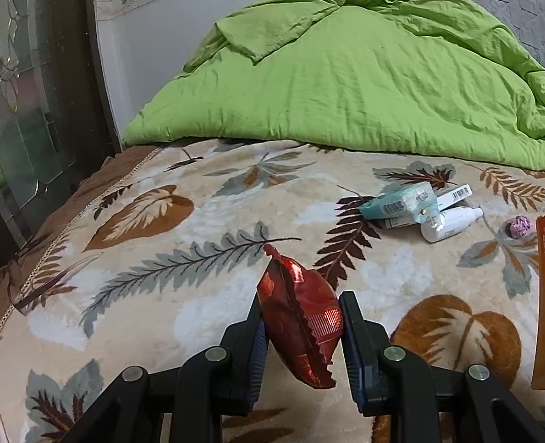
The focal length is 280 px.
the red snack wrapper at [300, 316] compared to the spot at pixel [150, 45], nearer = red snack wrapper at [300, 316]
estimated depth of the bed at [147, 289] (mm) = 257
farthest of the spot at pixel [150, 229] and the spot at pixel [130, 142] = spot at pixel [130, 142]
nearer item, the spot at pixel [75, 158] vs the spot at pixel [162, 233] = spot at pixel [162, 233]
